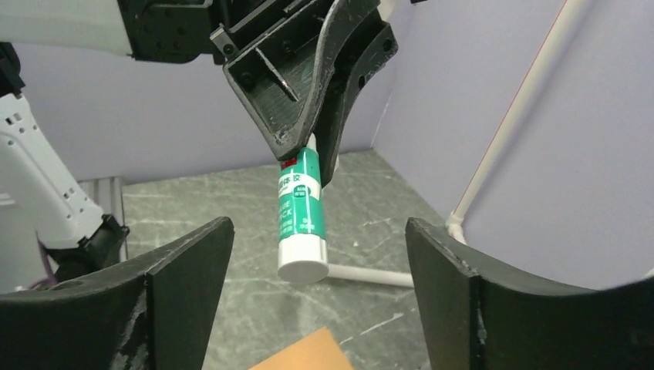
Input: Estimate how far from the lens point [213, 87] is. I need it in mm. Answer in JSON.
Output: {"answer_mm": 730}
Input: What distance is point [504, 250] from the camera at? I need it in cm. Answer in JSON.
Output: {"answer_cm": 74.2}
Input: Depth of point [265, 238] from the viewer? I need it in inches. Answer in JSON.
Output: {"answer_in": 27.9}
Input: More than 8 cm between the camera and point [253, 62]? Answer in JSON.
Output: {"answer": true}
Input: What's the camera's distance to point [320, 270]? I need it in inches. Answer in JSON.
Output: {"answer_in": 5.0}
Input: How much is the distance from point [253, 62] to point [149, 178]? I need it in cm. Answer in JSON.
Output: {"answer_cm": 71.9}
